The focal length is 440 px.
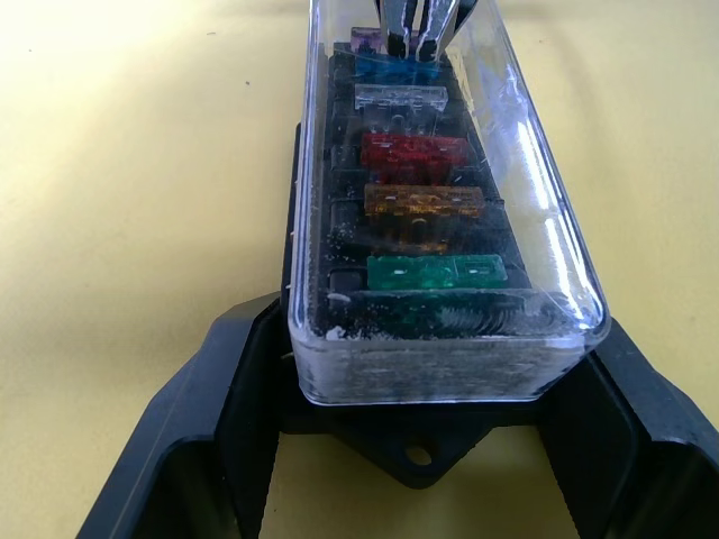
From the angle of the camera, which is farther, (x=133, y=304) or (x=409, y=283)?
(x=133, y=304)

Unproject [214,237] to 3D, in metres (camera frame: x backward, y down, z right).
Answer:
(-0.122, -0.009, -0.041)

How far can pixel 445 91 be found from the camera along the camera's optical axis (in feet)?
0.335

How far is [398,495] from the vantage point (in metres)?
0.080

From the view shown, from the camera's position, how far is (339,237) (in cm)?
7.5

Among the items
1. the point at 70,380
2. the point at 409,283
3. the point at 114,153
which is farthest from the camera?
the point at 114,153

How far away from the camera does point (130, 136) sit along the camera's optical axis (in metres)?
0.153

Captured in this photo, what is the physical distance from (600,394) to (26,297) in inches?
5.18

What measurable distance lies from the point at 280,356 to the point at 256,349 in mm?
11

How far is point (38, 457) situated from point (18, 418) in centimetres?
1.1

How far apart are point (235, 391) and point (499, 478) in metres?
0.052

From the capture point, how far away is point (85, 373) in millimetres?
100

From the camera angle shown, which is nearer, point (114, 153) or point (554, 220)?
point (554, 220)

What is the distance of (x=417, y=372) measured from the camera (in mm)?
68

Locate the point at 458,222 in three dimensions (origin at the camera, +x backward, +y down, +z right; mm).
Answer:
(-79, -8, 17)

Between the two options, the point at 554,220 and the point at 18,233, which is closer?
the point at 554,220

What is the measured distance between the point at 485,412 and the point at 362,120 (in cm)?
6.6

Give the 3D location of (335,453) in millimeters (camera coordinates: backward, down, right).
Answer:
(-81, 34, -5)

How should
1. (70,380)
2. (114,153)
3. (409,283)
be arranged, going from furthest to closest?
(114,153)
(70,380)
(409,283)

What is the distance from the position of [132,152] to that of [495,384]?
0.448 feet

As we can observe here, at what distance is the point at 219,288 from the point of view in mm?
112

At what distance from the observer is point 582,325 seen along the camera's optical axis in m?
0.064

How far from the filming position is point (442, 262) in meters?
0.071
